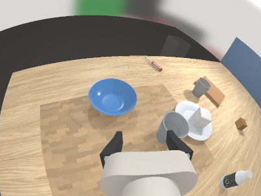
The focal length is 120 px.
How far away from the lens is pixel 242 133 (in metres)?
0.44

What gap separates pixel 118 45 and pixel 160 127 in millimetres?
2115

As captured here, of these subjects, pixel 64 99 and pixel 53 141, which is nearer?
pixel 53 141

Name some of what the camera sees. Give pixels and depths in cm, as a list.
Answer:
- bowl (112,96): 40.8 cm
- cup (174,124): 34.8 cm
- plate (189,114): 43.4 cm
- bottle (235,179): 21.1 cm
- block (202,117): 36.7 cm
- screwdriver (155,65): 58.9 cm

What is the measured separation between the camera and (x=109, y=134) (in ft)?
1.06

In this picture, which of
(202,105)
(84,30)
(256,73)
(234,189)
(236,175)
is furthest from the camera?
(84,30)

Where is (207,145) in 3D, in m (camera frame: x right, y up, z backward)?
(0.277, -0.171, -0.359)

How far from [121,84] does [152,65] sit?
26.0cm

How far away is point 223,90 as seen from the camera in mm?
666

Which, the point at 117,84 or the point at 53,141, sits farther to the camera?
the point at 117,84

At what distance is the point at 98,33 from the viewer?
237.7 cm

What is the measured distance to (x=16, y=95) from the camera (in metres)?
0.32

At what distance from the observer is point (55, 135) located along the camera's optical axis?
27.9 cm

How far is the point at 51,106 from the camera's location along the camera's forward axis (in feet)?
1.09

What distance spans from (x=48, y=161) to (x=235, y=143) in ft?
2.30

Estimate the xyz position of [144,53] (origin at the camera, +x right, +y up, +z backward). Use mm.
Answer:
(247, 800, -2120)

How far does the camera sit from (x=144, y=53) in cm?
213.9

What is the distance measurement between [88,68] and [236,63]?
4.602 feet
